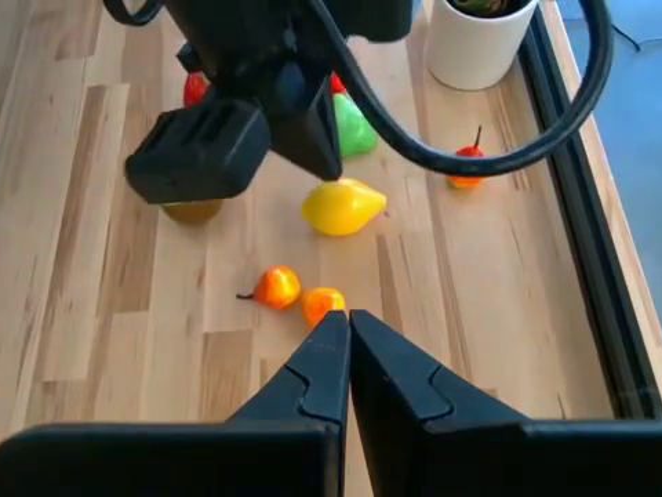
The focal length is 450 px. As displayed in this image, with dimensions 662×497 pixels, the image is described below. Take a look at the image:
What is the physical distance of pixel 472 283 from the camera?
0.329 m

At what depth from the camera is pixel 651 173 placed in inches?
50.24

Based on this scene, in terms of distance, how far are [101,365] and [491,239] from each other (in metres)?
0.306

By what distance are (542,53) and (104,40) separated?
41.9cm

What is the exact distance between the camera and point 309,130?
8.71 inches

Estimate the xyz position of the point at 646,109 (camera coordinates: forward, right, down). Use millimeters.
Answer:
(1354, 929, -409)

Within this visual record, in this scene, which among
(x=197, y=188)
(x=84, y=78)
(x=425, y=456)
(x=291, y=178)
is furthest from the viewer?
(x=84, y=78)

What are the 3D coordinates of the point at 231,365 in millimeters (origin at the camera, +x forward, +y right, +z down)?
(319, -72, 84)

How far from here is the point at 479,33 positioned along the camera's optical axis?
334mm

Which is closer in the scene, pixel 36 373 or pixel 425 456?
pixel 425 456

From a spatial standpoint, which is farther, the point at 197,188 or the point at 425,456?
the point at 197,188

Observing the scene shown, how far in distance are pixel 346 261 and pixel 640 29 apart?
165.2cm

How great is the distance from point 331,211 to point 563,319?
0.580 feet

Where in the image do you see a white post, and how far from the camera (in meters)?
[480,50], 0.349 meters

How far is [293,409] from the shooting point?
0.060 meters

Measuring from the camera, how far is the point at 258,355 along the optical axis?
32.0 centimetres

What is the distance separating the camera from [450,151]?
0.370m

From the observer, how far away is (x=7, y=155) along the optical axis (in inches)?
15.87

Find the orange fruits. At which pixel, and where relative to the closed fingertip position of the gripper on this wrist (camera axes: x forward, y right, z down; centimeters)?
(276, 287), offset (20.3, -4.4, 0.9)
